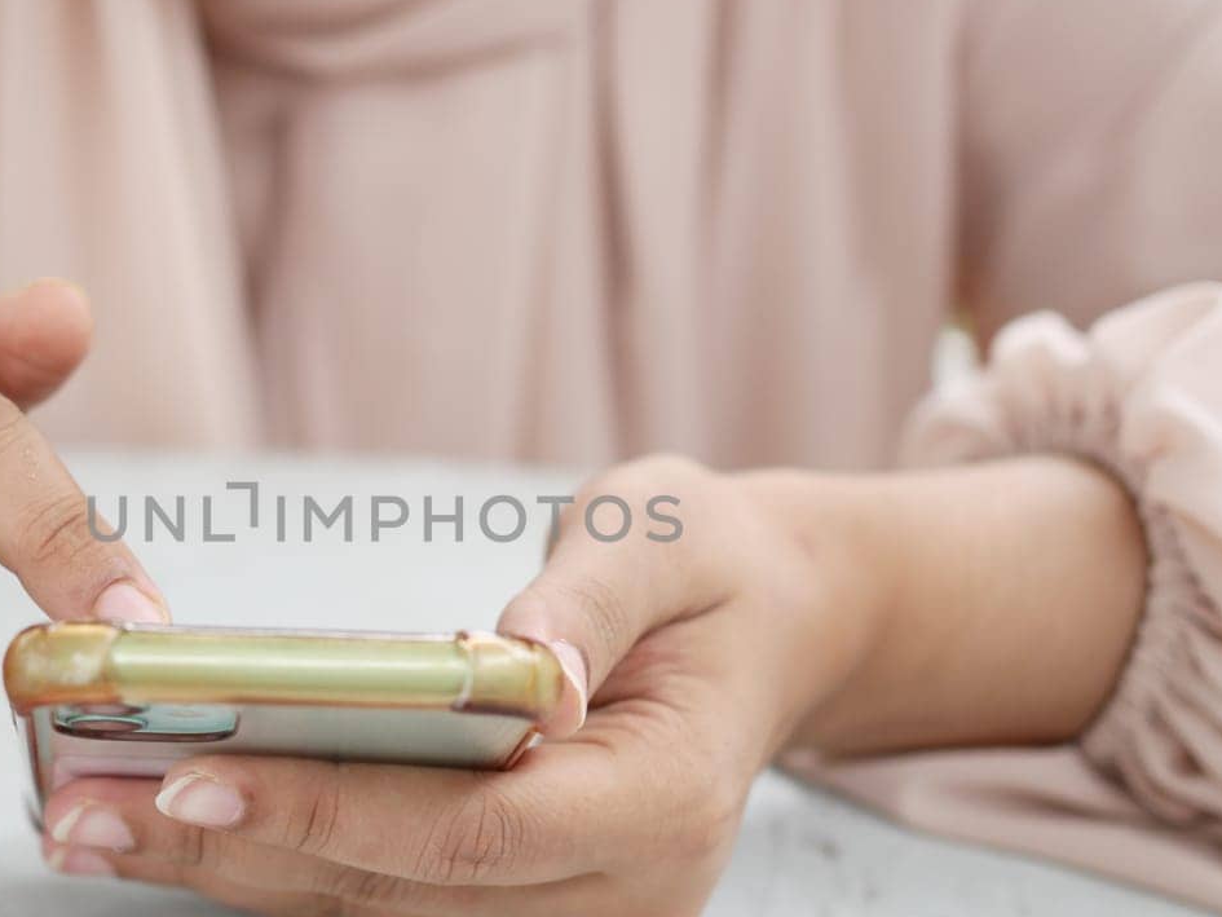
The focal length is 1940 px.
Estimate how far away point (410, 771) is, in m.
0.313
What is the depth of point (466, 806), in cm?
31.2
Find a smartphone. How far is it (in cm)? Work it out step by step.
Pixel: (267, 697)
Endpoints: (10, 701), (556, 692)
Apparent size = sqrt((556 - 10)**2 + (701 - 692)**2) = 546 px
Actual size ~ 7.8 cm
Distance = focal length * actual size / apparent size = 1940 * 7.8 / 546 = 27.7 cm
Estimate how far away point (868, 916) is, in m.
0.384
